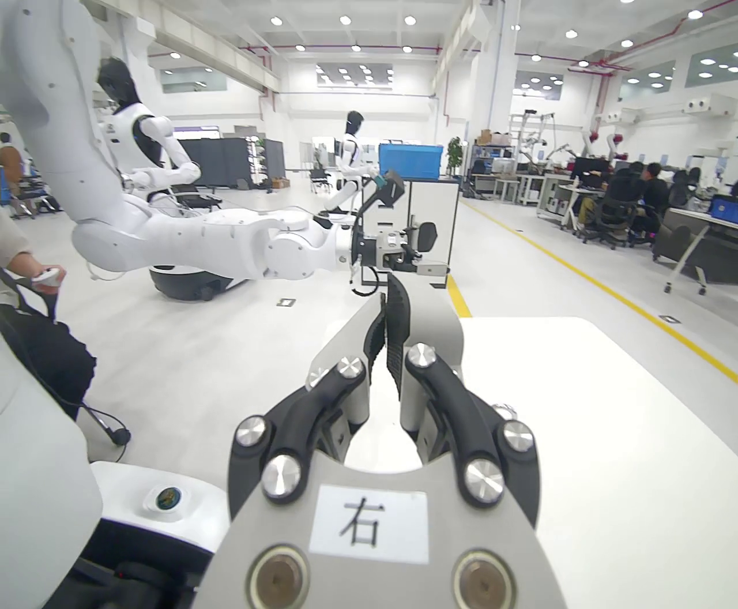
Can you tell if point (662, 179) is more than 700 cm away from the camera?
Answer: no
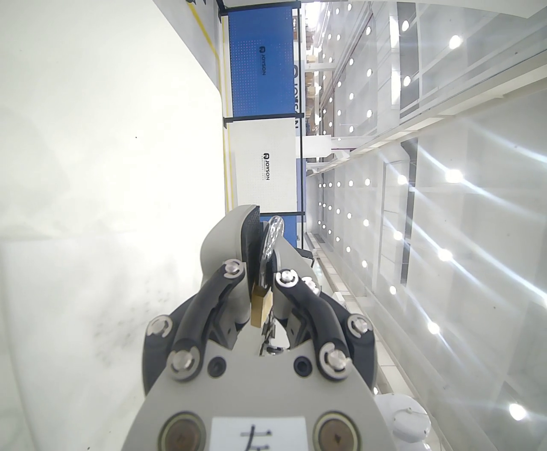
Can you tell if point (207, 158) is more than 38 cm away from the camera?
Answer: yes
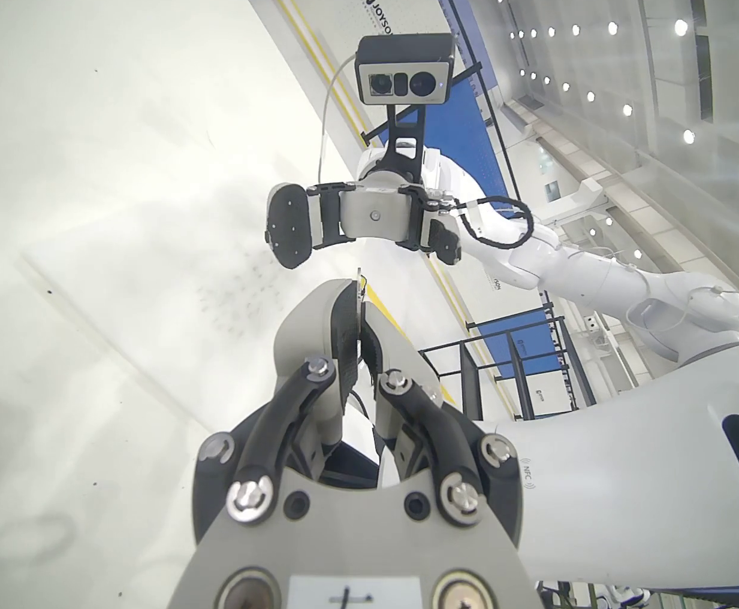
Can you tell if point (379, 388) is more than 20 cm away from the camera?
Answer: no
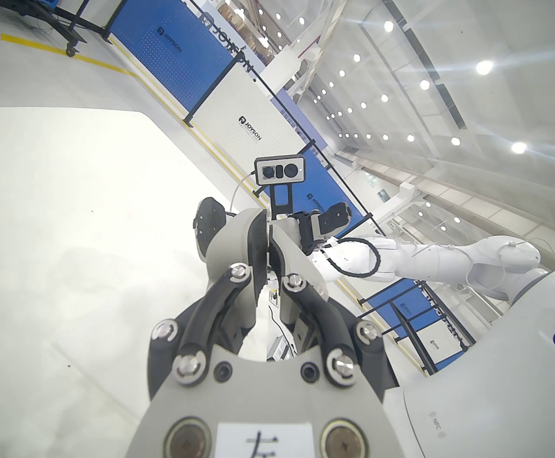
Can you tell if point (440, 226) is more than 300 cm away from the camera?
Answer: yes
